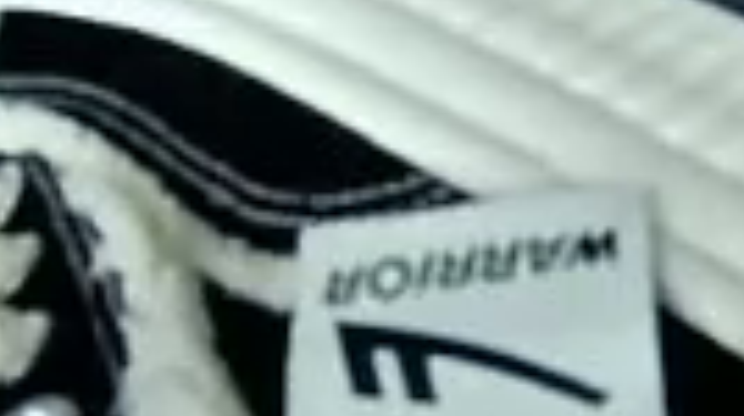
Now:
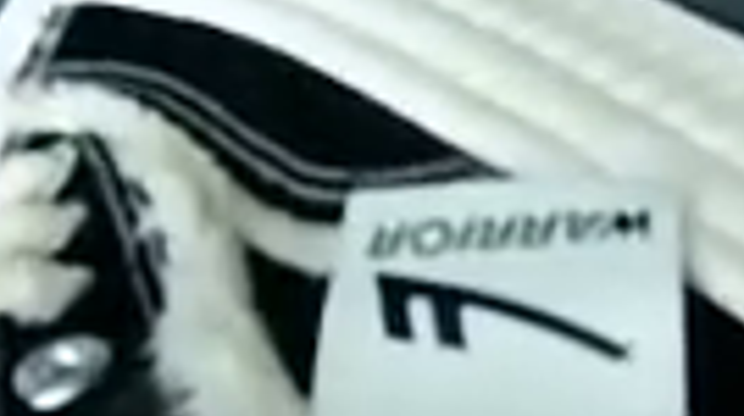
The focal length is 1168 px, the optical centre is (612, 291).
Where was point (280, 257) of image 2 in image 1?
[239, 292]
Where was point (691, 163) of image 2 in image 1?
[652, 160]
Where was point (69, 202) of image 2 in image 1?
[20, 235]
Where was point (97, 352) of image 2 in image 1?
[66, 414]
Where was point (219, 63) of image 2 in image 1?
[153, 74]
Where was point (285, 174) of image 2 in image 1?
[236, 197]
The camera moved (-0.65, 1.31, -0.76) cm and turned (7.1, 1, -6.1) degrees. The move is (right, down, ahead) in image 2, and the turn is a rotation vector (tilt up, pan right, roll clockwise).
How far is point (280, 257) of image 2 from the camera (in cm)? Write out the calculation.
In image 1: (239, 292)
Lens distortion: too large to triangulate
Depth by eye ≈ 12.9 cm
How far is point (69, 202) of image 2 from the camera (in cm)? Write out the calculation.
In image 1: (20, 235)
Lens distortion: too large to triangulate
Depth by eye ≈ 14.5 cm
